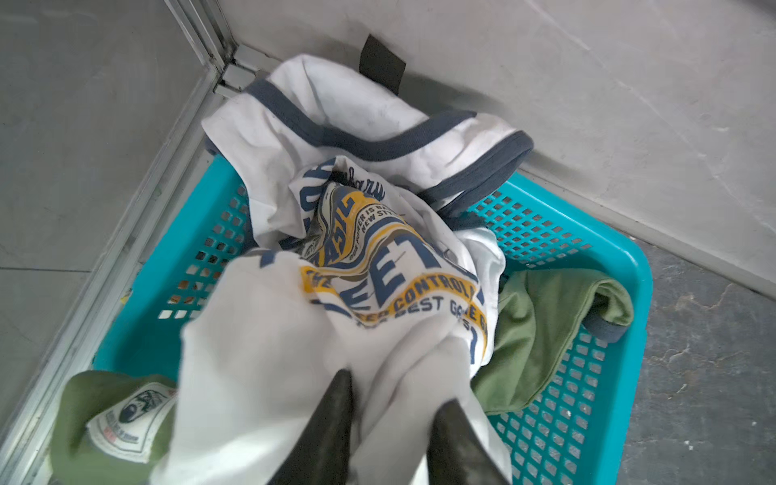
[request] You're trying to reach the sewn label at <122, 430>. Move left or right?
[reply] For alignment with the sewn label at <122, 430>, the direction of travel is left.
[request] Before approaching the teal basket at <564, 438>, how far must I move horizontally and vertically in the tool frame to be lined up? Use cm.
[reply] To line the gripper up with the teal basket at <564, 438> in its own frame, it should move 14.9 cm to the right and 15.6 cm down.
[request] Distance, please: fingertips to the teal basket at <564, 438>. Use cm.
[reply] The gap between the jaw tips and the teal basket at <564, 438> is about 22.6 cm.
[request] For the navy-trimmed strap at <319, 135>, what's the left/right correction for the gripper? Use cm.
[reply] The left/right displacement of the navy-trimmed strap at <319, 135> relative to the tool tip is 5.2 cm to the left.
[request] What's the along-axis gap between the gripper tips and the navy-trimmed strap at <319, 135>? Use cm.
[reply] The approach depth from the fingertips to the navy-trimmed strap at <319, 135> is about 17.3 cm.
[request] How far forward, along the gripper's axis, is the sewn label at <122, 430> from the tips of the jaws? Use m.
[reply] Along where the gripper points, the separation between its tips and the sewn label at <122, 430> is 0.024 m.
